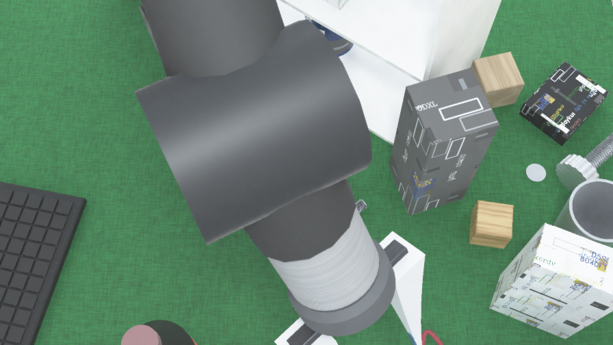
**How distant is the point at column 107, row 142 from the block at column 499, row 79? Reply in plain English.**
It's about 493 millimeters.

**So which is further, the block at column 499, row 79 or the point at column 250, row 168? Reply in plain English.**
The block at column 499, row 79 is the more distant one.

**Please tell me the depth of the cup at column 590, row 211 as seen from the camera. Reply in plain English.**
Approximately 757 millimeters.

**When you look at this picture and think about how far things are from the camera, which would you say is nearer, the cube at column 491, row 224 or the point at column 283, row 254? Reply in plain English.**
The closer one is the point at column 283, row 254.

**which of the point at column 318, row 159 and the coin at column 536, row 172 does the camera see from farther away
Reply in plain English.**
The coin at column 536, row 172 is further.

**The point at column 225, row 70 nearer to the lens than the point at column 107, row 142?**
Yes

